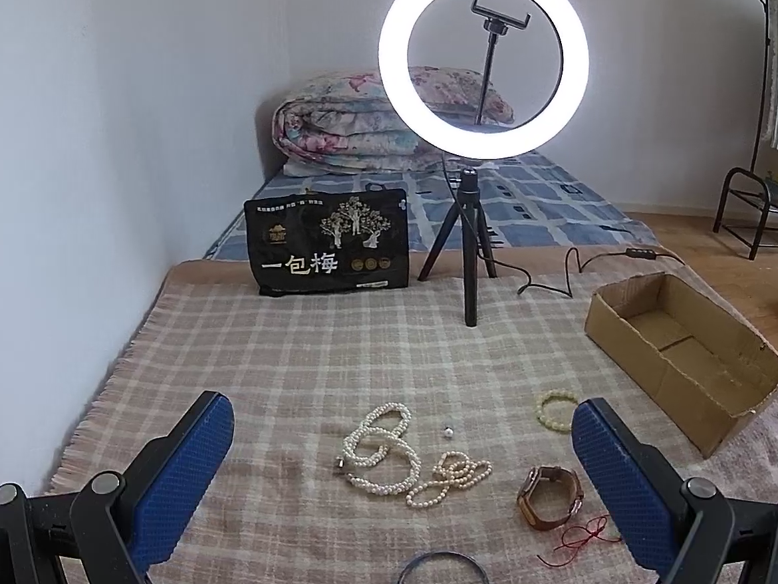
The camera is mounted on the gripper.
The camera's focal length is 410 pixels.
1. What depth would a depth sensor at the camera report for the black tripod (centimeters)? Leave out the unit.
53.9
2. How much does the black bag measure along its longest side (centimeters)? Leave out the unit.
23.4
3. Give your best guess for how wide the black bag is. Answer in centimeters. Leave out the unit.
14.5
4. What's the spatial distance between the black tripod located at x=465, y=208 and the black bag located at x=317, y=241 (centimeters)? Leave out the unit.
21.3
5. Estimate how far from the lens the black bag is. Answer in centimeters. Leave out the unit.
58.0
